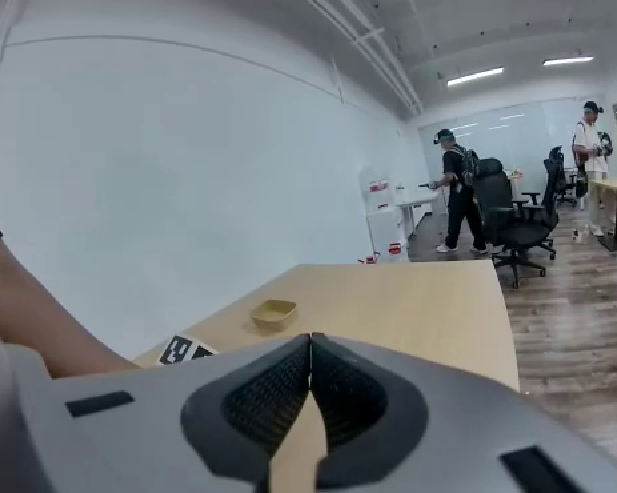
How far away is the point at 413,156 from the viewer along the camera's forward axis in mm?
4024

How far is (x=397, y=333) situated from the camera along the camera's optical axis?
0.450 meters

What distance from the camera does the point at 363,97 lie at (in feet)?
7.284

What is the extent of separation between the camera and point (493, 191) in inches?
55.55

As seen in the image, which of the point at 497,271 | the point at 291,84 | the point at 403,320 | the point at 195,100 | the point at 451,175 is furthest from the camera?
the point at 451,175

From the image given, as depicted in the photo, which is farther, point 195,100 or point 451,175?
point 451,175

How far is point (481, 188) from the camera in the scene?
1452mm

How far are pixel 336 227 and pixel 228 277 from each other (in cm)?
94.6

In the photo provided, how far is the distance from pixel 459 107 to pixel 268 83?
173.68 inches

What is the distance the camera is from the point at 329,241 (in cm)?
148.9

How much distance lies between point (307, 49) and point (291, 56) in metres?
0.357

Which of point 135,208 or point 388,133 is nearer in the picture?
point 135,208

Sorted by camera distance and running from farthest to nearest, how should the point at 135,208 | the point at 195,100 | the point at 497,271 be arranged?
the point at 497,271 > the point at 195,100 > the point at 135,208

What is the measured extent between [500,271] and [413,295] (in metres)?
1.768

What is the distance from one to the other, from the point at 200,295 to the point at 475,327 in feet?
3.032

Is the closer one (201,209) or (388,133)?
(201,209)

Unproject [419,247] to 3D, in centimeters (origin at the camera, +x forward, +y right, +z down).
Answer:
(283.6, 168.6, 2.6)

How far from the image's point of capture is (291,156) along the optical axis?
120.3cm

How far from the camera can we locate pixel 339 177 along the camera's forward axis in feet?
5.338

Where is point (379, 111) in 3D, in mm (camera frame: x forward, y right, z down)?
(2672, 1109, -2126)

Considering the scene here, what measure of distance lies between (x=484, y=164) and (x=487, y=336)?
1.935 meters

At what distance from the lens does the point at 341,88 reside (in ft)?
5.844

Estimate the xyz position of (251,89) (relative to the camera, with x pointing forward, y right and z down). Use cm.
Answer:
(96.1, -34.3, -90.6)
